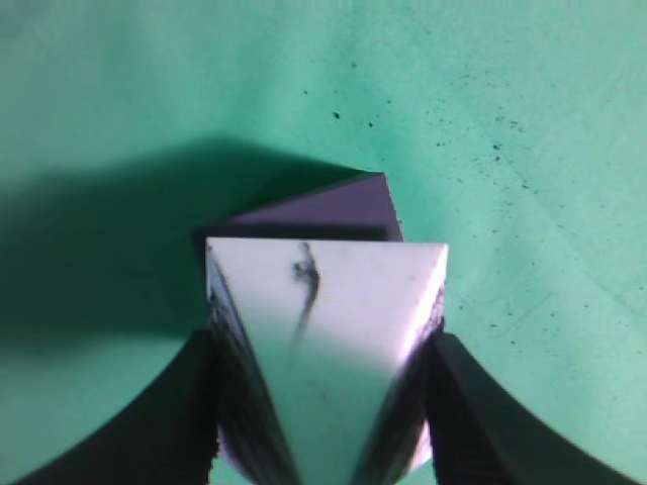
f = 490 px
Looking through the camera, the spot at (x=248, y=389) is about 4.2in away.
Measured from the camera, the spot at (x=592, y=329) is 9.2in away.
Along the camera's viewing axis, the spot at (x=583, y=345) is 9.3in out.
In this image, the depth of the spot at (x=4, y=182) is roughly 8.1in.
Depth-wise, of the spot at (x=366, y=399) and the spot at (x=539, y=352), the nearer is the spot at (x=366, y=399).
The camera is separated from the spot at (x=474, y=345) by 9.1in.
